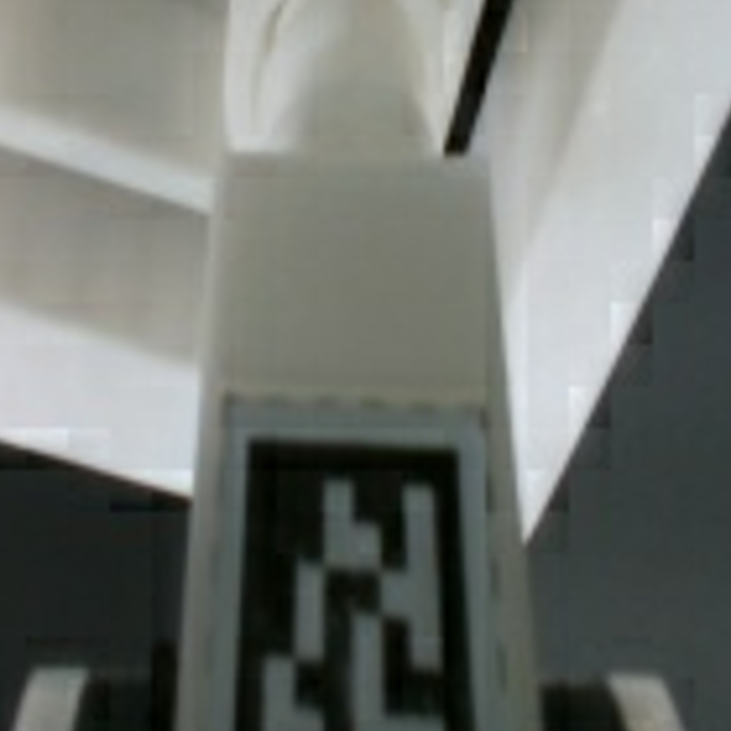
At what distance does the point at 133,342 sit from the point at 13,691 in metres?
0.126

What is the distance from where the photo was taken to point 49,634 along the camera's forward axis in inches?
8.61

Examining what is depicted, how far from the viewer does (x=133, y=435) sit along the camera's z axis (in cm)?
14.3

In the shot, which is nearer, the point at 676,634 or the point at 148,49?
the point at 148,49

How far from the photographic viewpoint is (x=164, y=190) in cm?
12.5

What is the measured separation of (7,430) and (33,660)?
0.097 metres

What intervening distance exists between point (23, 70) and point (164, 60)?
2.2cm

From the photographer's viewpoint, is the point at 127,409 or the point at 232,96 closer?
the point at 232,96

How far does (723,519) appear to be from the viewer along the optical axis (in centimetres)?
21.1

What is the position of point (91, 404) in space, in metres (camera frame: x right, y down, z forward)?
(-0.047, 0.004, 0.139)

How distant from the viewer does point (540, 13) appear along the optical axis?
13.4cm

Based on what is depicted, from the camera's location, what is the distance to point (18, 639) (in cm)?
22.0

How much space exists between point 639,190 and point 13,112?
0.094 meters

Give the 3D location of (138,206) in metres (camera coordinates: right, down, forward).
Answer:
(-0.041, -0.016, 0.146)

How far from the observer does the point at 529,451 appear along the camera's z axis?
0.156 meters

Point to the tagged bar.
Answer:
(357, 451)

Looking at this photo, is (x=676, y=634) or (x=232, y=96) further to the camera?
(x=676, y=634)

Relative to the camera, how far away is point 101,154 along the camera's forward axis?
0.120 m
